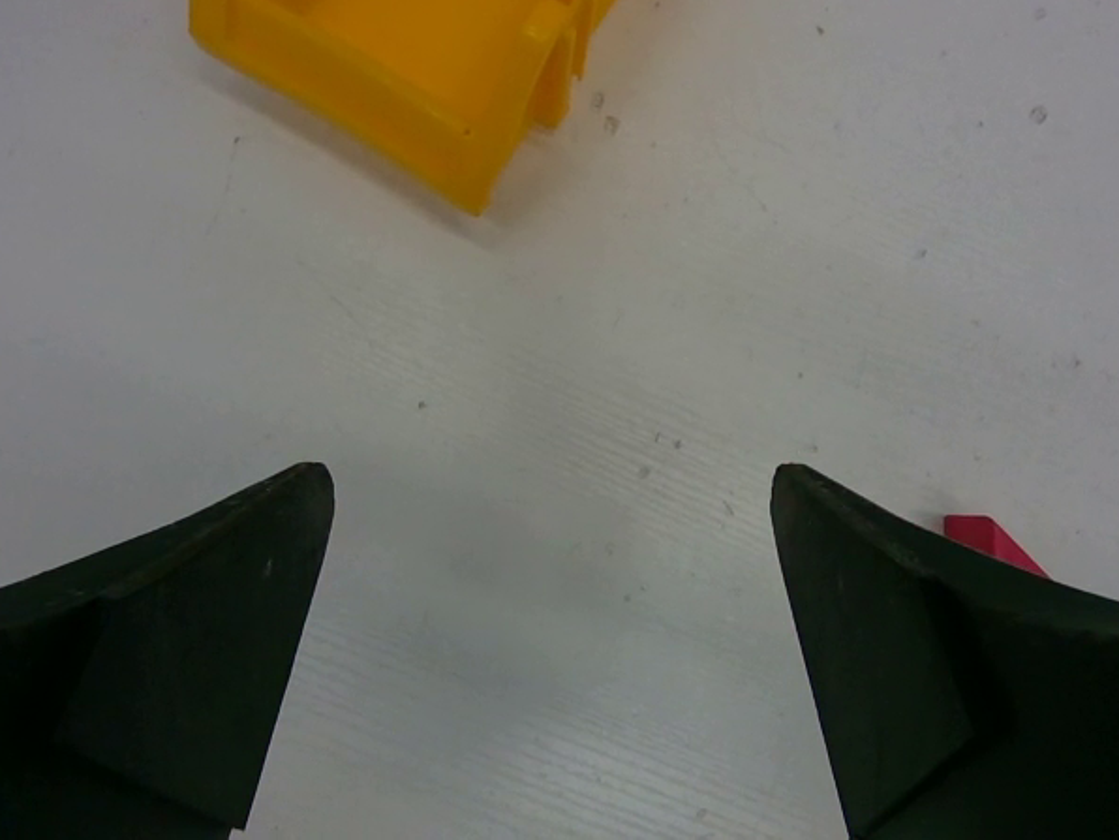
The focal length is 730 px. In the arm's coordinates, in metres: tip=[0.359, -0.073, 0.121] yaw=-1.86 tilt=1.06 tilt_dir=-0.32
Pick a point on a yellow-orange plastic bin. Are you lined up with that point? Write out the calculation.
Yellow-orange plastic bin: pixel (404, 32)
Where the gripper would land if lowered vertically: (538, 532)
Offset right in the image: about -0.055 m
Offset up in the image: about 0.193 m
Image right, in the arm's axes = (cos(yaw), sin(yaw)) = (cos(-1.86), sin(-1.86)) = (-0.285, -0.958)
Image up, in the arm's axes = (-sin(yaw), cos(yaw)) = (0.958, -0.285)
Move = offset right * image right + offset up * image up = -0.055 * (-0.285, -0.958) + 0.193 * (0.958, -0.285) = (0.201, -0.002) m
New position = tip + move = (0.359, -0.073) + (0.201, -0.002) = (0.560, -0.075) m
Length of the move = sqrt(0.201^2 + (-0.002)^2) = 0.201 m
Lined up (within 0.02 m)? 0.201 >= 0.02, so no
